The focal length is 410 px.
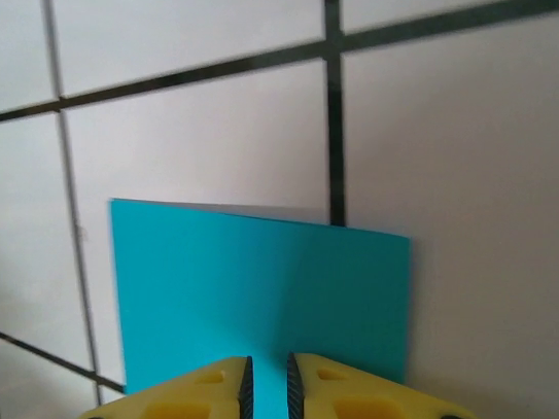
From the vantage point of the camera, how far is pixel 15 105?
0.492 feet

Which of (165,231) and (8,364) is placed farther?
(8,364)

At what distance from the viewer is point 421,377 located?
3.22 inches

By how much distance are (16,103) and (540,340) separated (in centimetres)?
17.6

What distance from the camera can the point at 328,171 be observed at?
86 millimetres

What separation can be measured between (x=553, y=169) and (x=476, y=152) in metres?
0.012

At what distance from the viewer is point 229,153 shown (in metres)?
0.100

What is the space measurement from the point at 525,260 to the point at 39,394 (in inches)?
7.87

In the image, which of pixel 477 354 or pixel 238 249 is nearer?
pixel 477 354

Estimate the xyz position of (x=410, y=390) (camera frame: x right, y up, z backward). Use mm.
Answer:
(23, -32, -71)

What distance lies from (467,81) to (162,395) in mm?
76

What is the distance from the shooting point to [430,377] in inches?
3.18

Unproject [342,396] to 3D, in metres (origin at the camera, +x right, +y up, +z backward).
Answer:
(0.011, -0.032, -0.069)

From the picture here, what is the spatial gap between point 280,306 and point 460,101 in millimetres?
58

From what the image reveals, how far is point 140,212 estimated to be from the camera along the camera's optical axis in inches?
4.71

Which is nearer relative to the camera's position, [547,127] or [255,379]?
[547,127]

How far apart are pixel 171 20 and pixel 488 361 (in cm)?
10.4

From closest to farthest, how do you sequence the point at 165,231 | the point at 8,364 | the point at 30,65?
the point at 165,231 → the point at 30,65 → the point at 8,364

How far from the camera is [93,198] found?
0.433ft

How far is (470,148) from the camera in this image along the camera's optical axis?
7.2cm

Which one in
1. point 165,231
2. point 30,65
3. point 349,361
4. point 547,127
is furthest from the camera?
point 30,65

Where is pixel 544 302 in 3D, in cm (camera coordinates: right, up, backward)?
(4.4, -1.6, -6.9)

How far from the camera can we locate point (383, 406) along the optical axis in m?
0.070
